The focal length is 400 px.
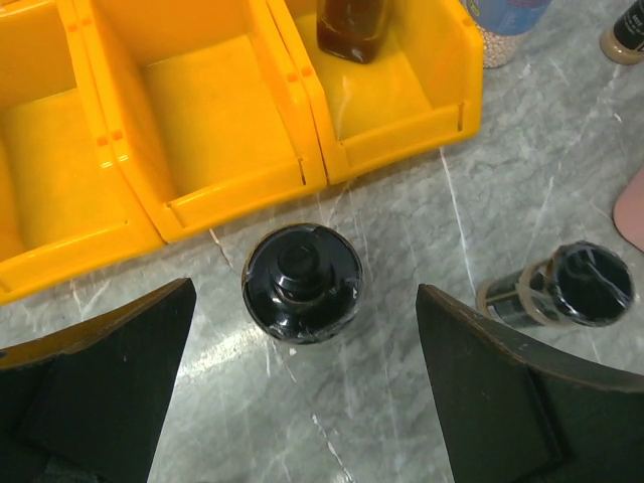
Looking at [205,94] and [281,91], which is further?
[205,94]

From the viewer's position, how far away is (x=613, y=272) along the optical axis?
7.36 inches

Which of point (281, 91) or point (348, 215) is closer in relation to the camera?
point (281, 91)

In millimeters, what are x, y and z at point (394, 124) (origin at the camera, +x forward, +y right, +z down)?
(273, 52, -83)

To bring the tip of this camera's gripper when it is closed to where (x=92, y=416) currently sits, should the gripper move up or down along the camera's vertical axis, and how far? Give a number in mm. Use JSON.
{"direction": "down", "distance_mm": 19}

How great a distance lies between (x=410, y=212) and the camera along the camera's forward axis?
1.003ft

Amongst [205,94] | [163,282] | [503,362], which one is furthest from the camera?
[205,94]

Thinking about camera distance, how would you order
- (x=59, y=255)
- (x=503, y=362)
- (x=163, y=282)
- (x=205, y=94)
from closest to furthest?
(x=503, y=362), (x=59, y=255), (x=163, y=282), (x=205, y=94)

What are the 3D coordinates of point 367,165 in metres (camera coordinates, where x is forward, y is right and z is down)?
(0.281, 0.034, -0.056)

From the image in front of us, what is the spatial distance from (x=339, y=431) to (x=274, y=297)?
15.1cm

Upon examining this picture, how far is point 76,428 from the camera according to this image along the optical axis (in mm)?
79

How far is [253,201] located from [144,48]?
0.17 m

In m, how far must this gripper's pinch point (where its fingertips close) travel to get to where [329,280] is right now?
0.02

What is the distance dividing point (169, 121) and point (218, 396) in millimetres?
219

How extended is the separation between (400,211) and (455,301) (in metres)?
0.19

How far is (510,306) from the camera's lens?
23.9 centimetres

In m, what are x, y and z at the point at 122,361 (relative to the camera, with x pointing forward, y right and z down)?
(0.096, -0.049, 0.029)

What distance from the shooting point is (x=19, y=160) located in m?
0.31

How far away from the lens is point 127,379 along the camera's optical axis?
99 millimetres

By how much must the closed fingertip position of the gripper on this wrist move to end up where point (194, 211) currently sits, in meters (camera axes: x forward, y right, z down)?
(0.114, -0.078, -0.039)

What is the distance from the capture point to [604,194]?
0.31m

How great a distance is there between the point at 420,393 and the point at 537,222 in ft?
0.52

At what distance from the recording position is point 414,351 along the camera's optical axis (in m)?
0.28

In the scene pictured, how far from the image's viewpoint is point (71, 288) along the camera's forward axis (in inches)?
11.43

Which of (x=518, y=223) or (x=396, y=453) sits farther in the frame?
(x=518, y=223)

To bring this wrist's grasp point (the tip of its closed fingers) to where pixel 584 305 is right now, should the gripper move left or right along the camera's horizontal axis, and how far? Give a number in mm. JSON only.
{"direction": "right", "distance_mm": 130}

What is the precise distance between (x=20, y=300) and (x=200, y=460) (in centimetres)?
17.7
